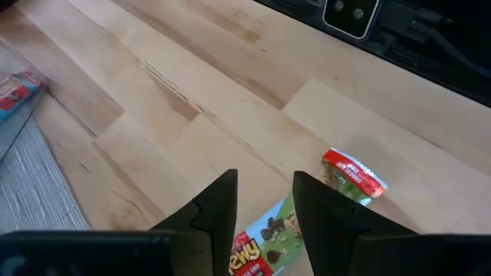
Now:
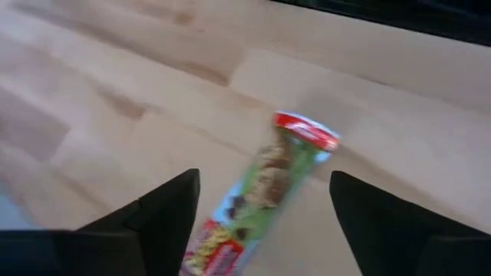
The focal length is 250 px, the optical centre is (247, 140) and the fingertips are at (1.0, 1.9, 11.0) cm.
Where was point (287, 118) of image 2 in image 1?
[339, 157]
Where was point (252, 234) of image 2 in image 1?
[282, 259]
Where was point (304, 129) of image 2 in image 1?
[355, 172]
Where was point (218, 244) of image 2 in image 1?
[247, 260]
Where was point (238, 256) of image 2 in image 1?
out of view
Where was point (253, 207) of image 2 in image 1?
[289, 233]
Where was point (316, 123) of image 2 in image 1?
[366, 169]
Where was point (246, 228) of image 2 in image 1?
[278, 251]
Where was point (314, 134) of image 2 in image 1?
[363, 179]
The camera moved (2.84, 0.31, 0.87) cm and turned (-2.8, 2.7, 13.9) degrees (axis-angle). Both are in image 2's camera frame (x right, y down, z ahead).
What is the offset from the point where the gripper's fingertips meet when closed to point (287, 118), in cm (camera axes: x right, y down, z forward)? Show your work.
Match in image 1: (339, 157)
Lens distortion: small
With the camera's turn undone = (339, 157) rotated by (2.8, -2.7, -13.9) degrees = (326, 124)
Disparity in x = 326 − 287 = 39 px
Pixels from centre = 326 − 247 = 79 px
Depth = (focal length × move right − pixels from centre × move ahead) / disparity = (250 × 2.84 − 79 × 0.87) / 39 = (710 − 68.73) / 39 = 641.27 / 39 = 16.4 cm
Right of the camera = (x − centre x) × depth / focal length = (287 − 247) × 16.4 / 250 = 2.6 cm
Down from the camera = (y − centre y) × depth / focal length = (118 − 140) × 16.4 / 250 = -1.4 cm
From the fingertips = (right, down, depth) − fingertips = (2.6, -1.4, 16.4) − (1.0, 1.9, 11.0) = (1.6, -3.3, 5.4) cm
Would closing now pinch that exact spot? no
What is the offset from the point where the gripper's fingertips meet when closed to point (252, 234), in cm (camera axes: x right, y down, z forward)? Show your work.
Match in image 1: (282, 259)
Lens distortion: small
With the camera's turn undone = (282, 259) rotated by (2.8, -2.7, -13.9) degrees = (295, 234)
Disparity in x = 295 − 252 = 43 px
Pixels from centre = 295 − 247 = 48 px
Depth = (focal length × move right − pixels from centre × move ahead) / disparity = (250 × 2.84 − 48 × 0.87) / 43 = (710 − 41.76) / 43 = 668.24 / 43 = 15.5 cm
Right of the camera = (x − centre x) × depth / focal length = (252 − 247) × 15.5 / 250 = 0.3 cm
Down from the camera = (y − centre y) × depth / focal length = (234 − 140) × 15.5 / 250 = 5.8 cm
From the fingertips = (right, down, depth) − fingertips = (0.3, 5.8, 15.5) − (1.0, 1.9, 11.0) = (-0.7, 3.9, 4.5) cm
Would closing now pinch that exact spot? no
